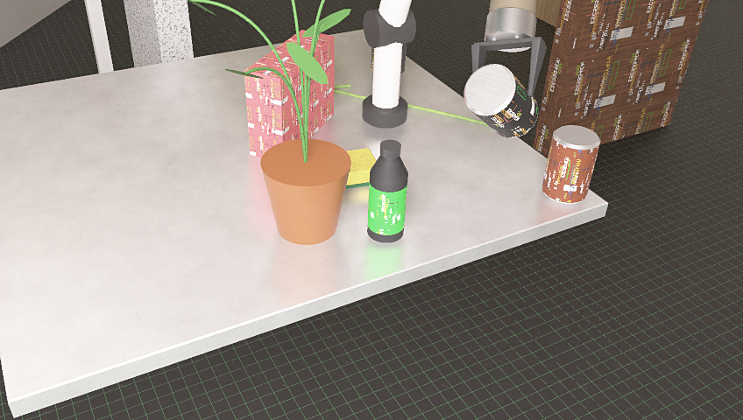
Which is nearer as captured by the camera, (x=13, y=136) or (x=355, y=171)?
(x=355, y=171)

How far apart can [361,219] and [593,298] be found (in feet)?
4.950

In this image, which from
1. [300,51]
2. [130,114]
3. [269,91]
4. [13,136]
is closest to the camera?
[300,51]

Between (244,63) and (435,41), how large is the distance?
2741mm

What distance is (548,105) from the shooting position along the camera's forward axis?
9.945 ft

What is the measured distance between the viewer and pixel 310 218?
1.021 m

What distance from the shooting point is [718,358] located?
219.2 centimetres

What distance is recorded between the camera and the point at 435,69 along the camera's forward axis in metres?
3.836

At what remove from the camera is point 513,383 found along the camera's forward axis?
6.823 ft

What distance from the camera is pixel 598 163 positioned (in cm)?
310.8

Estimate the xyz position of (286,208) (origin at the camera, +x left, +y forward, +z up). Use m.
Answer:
(0.119, 1.014, 0.002)

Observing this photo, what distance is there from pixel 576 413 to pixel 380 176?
4.239ft

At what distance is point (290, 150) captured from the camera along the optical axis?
105.1cm

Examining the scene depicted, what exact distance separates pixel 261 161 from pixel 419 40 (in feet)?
10.790

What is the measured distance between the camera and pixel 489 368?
2123mm

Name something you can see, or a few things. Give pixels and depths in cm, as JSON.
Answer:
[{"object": "can", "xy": [500, 101], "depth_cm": 95.8}, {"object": "bottle", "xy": [387, 194], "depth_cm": 102.0}]

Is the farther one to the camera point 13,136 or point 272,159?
point 13,136

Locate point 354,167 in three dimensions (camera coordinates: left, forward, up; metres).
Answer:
(0.028, 1.182, 0.070)
